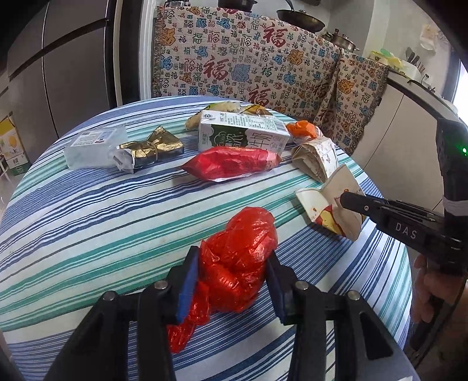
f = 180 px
1. Looking at the red snack pouch located at x=218, y=163, how wide is it in cm?
3.6
2. Given the red snack pouch located at x=218, y=163 and the red plastic bag located at x=233, y=256, return the one farther from the camera.
red snack pouch
3. Report the point-to-point distance between the red plastic bag located at x=233, y=256 and the red snack pouch located at x=218, y=163. (in cm)
10.9
